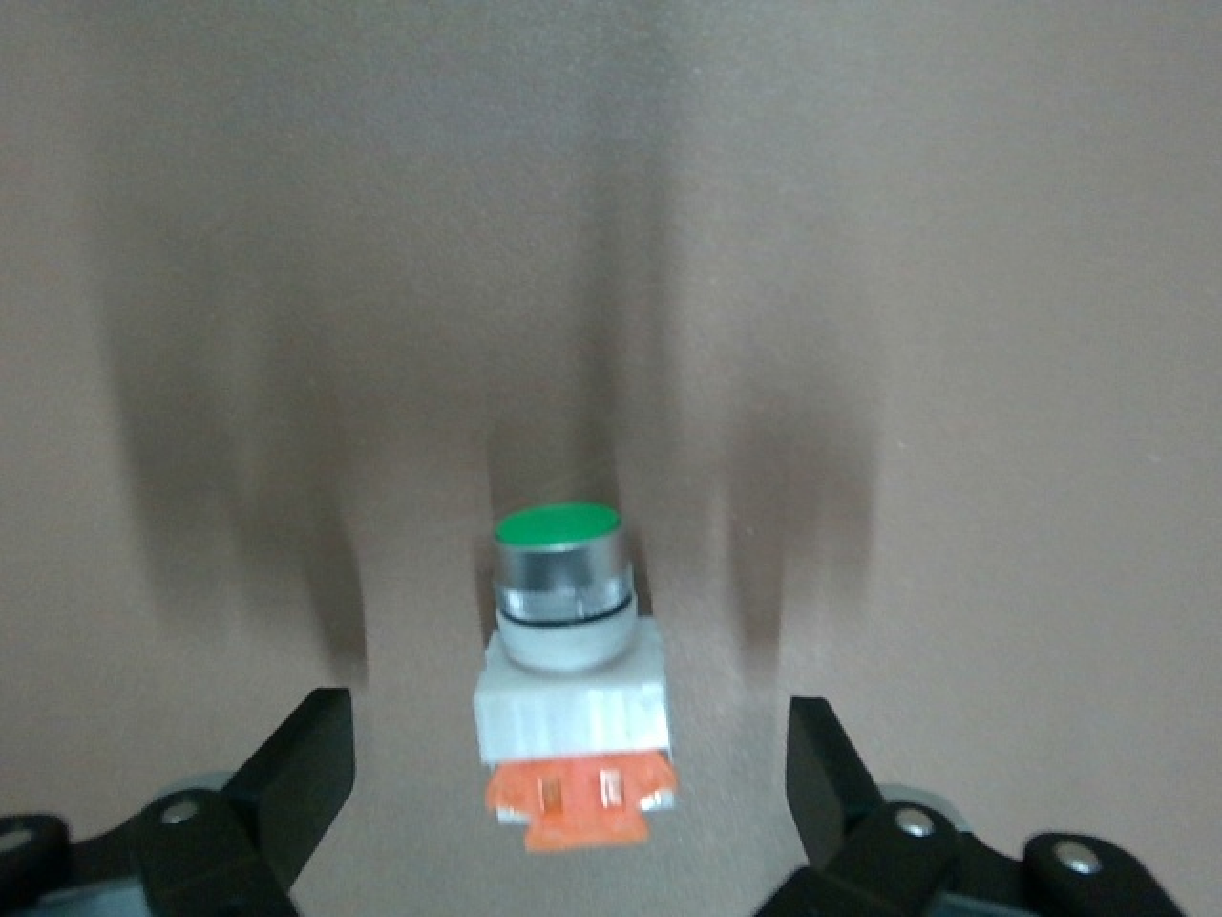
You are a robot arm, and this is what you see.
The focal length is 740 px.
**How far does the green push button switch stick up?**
2.1 cm

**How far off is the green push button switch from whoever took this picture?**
14.6 cm

